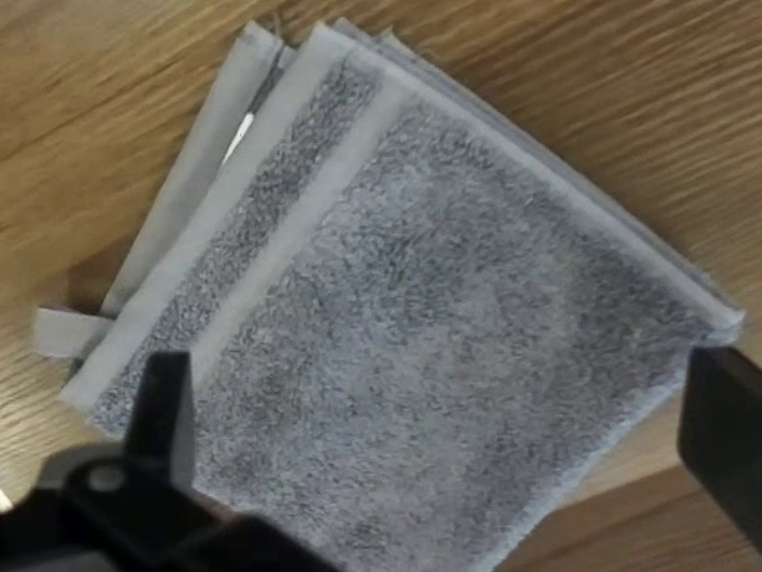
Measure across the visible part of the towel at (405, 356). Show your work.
Physical size ≈ 16.2 cm
Edges: (213, 176), (560, 502)
Size in pixels = sqrt((560 - 213)^2 + (502 - 176)^2) = 476 px
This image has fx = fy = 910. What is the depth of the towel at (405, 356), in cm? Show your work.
Depth = focal length * physical size / size in pixels = 910 * 16.2 / 476 = 31.0 cm
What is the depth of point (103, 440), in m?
0.37
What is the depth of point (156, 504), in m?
0.11
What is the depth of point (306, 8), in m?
0.30
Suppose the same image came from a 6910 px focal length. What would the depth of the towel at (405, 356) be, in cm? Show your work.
Depth = focal length * physical size / size in pixels = 6910 * 16.2 / 476 = 235.2 cm
